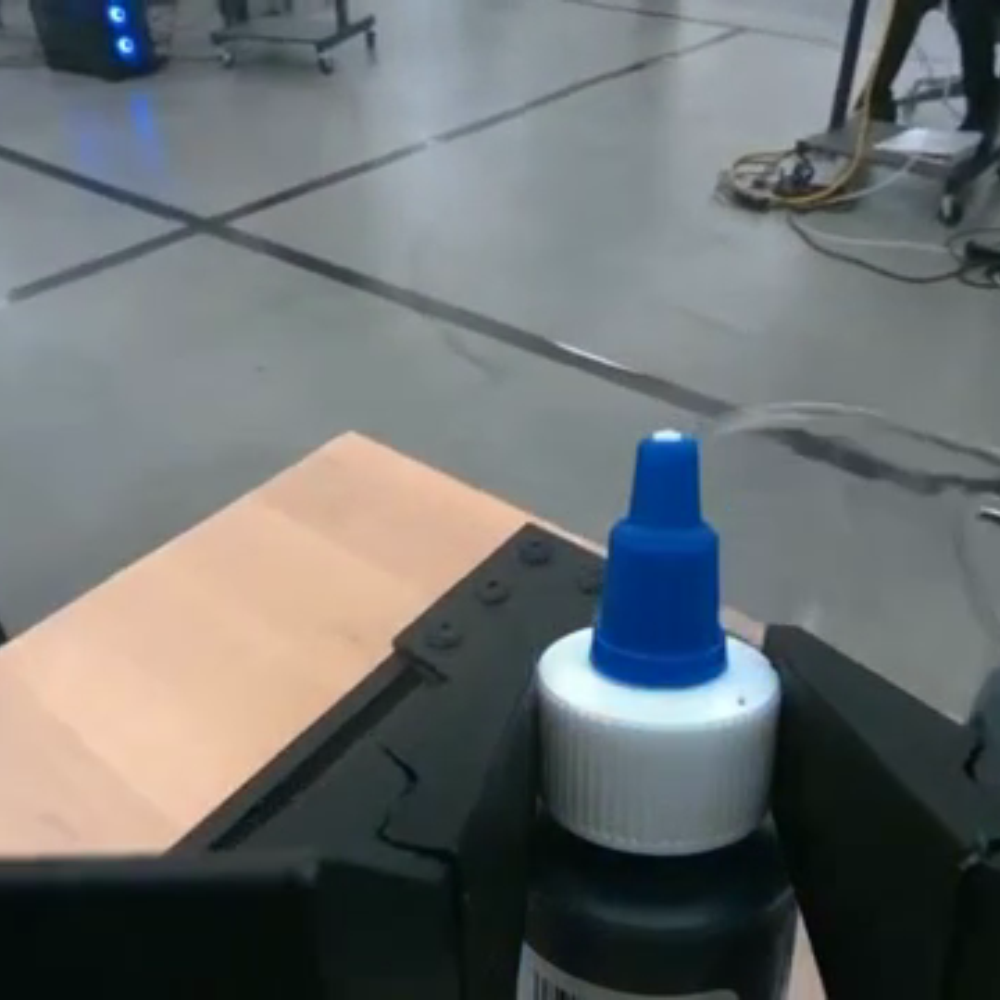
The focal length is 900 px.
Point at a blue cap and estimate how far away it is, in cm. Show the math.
Position in the image: (659, 634)
Edges: (658, 431), (658, 687)
Span in pixels = 687 − 431 = 256 px
Actual span ≈ 2.5 cm
Depth = focal length × actual span ÷ span in pixels = 900 × 2.5 ÷ 256 = 8.8 cm
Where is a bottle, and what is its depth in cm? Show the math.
Position in the image: (659, 898)
Edges: (540, 715), (776, 715)
Span in pixels = 776 − 540 = 236 px
Actual span ≈ 2.3 cm
Depth = focal length × actual span ÷ span in pixels = 900 × 2.3 ÷ 236 = 8.8 cm
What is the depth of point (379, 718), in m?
0.222
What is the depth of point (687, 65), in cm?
414.4
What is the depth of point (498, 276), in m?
2.425
